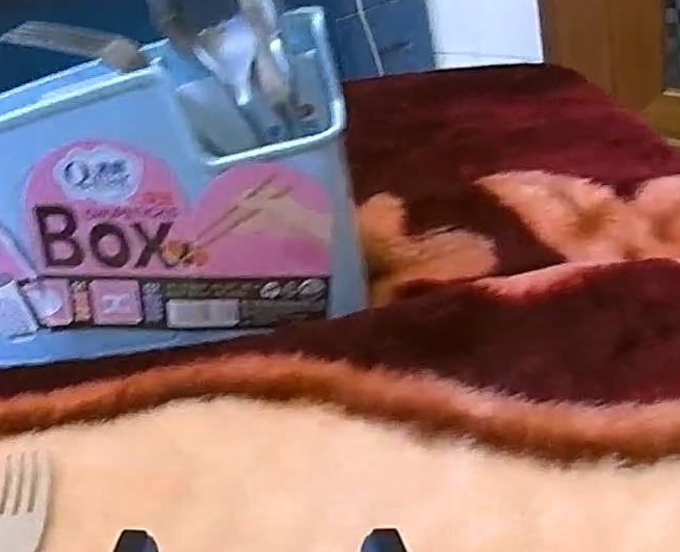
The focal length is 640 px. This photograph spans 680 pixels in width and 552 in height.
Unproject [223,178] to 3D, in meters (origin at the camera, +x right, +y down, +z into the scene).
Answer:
(-0.038, -0.033, 0.210)

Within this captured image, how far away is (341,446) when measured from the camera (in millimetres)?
182

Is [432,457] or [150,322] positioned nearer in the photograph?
[432,457]

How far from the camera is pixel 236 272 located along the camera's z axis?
0.230m

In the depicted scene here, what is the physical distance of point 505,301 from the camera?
0.732ft

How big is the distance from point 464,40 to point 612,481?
4.955 ft

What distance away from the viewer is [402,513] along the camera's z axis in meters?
0.159

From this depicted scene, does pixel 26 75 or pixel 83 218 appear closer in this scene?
pixel 83 218

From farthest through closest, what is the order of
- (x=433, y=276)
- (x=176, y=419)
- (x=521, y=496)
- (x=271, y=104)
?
(x=433, y=276) > (x=271, y=104) > (x=176, y=419) > (x=521, y=496)

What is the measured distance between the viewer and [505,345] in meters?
0.207

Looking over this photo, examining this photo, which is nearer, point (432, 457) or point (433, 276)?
point (432, 457)

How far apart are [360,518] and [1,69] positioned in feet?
2.580

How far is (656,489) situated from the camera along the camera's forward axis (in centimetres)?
15.0

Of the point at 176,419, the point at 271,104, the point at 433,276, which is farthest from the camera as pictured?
the point at 433,276

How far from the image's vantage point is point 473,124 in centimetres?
38.7

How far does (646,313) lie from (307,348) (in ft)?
0.402

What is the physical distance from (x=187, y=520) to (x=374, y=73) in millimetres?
1316

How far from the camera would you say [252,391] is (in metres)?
0.209

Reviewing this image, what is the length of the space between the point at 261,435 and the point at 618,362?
0.385 feet

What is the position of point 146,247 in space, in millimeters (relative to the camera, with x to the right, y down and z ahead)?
(-69, -11, 222)

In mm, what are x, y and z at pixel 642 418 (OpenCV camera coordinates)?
(91, 38, 172)

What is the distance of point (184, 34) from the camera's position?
228 millimetres

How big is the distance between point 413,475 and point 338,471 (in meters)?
0.021
